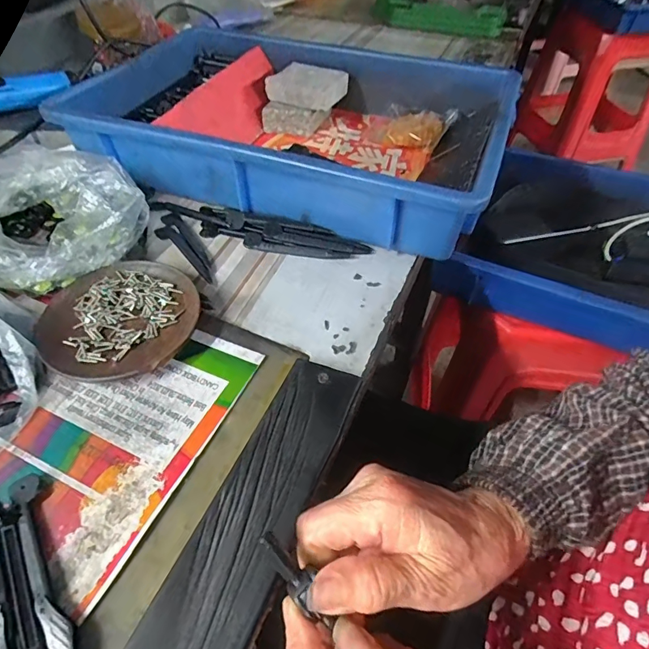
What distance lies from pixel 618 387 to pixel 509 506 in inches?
5.65

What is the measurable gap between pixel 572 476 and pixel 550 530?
3.2cm

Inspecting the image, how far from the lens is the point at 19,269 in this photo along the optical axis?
34.2 cm

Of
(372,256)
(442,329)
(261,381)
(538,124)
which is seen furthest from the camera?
(538,124)

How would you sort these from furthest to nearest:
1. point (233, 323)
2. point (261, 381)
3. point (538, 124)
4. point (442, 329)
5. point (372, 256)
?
point (538, 124)
point (442, 329)
point (372, 256)
point (233, 323)
point (261, 381)

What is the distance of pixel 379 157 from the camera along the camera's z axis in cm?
53.7

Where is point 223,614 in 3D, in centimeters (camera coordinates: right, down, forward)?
(-4.8, 14.0, 21.6)

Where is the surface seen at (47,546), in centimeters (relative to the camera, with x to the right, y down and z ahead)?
(-15.1, 12.1, 24.3)

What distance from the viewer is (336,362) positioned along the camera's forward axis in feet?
1.088

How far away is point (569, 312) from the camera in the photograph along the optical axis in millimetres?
489

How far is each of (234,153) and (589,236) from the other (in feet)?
1.534

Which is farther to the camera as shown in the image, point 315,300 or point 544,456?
point 315,300

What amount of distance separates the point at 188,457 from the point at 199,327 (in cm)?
10.9

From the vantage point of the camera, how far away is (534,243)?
1.864ft

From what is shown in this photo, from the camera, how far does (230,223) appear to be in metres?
0.430

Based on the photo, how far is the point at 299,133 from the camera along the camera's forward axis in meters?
0.572

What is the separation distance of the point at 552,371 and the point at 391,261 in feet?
0.984

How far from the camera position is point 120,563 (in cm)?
23.7

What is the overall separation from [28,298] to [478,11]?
1.011m

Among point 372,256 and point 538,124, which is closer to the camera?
point 372,256

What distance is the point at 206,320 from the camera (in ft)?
1.166

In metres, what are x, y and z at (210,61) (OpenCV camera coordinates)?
(-0.165, -0.380, 0.646)

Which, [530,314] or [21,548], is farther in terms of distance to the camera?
[530,314]
